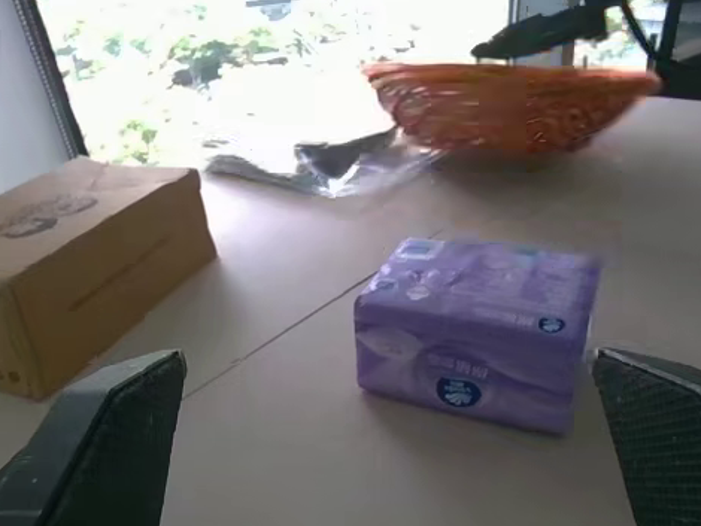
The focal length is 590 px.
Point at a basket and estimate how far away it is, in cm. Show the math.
Location: (449, 119)
Edges: (382, 105), (621, 113)
Size in pixels = √((621 − 382)² + (113 − 105)²) = 239 px
Physical size ≈ 20.2 cm
Depth = focal length × physical size ÷ size in pixels = 590 × 20.2 ÷ 239 = 49.9 cm
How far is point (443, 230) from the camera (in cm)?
47.9
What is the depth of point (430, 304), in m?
0.276
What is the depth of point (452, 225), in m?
0.486
